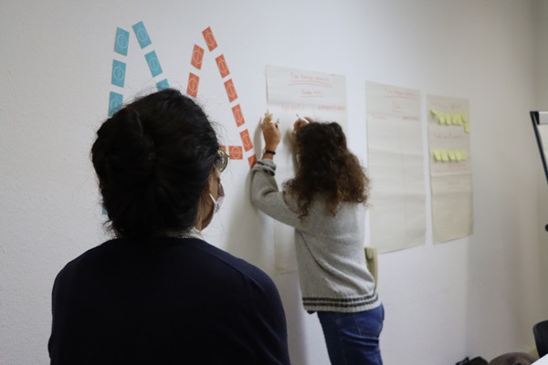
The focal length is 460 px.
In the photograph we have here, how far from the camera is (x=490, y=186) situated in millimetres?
3301

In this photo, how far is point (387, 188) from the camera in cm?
246

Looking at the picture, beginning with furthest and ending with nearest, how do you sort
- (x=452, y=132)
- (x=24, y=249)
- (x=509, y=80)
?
1. (x=509, y=80)
2. (x=452, y=132)
3. (x=24, y=249)

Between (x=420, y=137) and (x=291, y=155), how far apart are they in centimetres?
102

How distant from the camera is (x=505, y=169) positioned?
11.3 ft

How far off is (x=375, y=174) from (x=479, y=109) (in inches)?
50.4

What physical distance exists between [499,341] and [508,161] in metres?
1.33

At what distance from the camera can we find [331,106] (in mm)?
2164

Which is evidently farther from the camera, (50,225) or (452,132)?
(452,132)

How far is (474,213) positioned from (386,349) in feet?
4.15

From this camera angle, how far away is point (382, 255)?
241 centimetres

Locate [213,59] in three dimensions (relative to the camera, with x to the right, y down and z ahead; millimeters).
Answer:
(-230, -465, 1741)

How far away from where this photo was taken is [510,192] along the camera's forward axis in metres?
3.48

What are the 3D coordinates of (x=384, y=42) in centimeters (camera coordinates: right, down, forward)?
(60, -76, 249)

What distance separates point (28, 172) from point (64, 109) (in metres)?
0.21

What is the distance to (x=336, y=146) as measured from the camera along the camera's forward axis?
5.97ft

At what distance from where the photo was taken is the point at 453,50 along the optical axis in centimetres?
299

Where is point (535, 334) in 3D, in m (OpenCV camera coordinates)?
(1.26, 0.73, 2.22)

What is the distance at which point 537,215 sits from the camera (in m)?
3.73

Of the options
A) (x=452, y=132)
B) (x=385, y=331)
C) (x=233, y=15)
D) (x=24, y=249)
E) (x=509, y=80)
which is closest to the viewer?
(x=24, y=249)

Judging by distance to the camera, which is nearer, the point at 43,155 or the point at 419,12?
the point at 43,155

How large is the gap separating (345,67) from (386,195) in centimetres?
71

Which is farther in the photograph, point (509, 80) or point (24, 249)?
point (509, 80)
